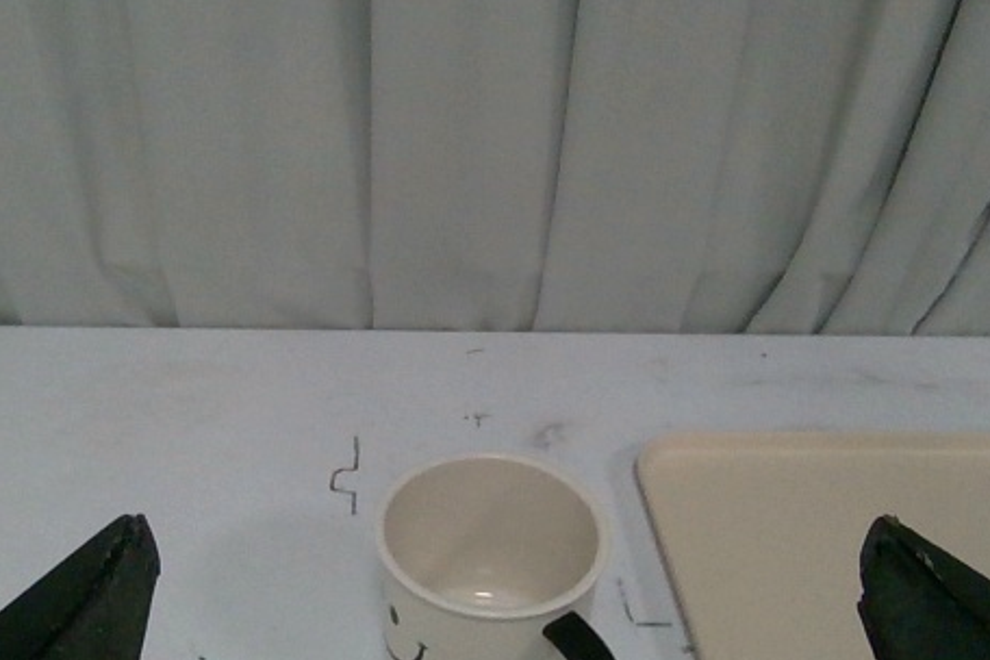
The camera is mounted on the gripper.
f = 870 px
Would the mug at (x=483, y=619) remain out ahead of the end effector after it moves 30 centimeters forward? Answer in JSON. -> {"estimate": false}
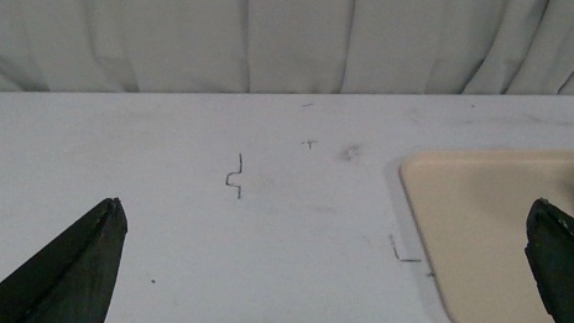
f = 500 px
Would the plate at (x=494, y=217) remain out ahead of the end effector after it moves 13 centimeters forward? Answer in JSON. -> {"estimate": true}
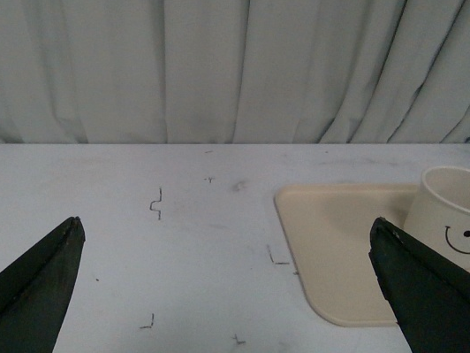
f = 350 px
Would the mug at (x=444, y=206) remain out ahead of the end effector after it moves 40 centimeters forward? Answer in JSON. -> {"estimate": false}
